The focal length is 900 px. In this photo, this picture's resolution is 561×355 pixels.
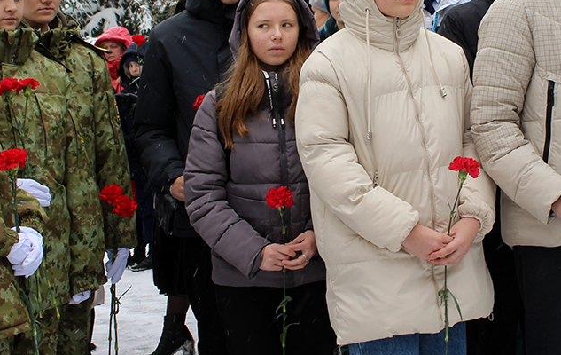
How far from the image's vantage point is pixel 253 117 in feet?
10.5

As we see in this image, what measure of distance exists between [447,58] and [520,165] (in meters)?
0.44

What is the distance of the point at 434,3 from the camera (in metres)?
4.09

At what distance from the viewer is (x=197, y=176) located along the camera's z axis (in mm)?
3209

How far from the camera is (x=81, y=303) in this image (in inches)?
145

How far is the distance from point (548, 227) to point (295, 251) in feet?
2.75

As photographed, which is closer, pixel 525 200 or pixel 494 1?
pixel 525 200

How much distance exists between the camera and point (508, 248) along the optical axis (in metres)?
3.44

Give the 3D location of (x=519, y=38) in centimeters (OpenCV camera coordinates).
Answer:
(80, -46, 291)

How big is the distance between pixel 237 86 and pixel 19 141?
2.84 ft

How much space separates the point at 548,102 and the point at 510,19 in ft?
1.01

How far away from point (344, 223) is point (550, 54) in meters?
0.90

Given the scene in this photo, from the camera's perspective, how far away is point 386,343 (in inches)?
109

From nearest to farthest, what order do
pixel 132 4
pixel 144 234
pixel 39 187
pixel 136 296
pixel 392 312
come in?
pixel 392 312, pixel 39 187, pixel 144 234, pixel 136 296, pixel 132 4

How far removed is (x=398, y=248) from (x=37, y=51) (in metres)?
1.81

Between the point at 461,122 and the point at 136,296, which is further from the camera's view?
the point at 136,296

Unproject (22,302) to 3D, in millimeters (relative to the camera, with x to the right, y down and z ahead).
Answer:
(-828, 398, 3080)

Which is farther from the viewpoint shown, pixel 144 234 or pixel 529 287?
pixel 144 234

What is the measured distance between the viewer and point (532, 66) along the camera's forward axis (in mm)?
2935

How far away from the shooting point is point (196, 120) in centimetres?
330

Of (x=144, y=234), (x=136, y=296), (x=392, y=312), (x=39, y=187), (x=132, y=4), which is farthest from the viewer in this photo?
(x=132, y=4)

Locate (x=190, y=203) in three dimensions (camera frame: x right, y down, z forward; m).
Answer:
(-0.31, 0.09, 3.20)

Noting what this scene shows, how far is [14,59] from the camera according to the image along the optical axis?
11.7 ft
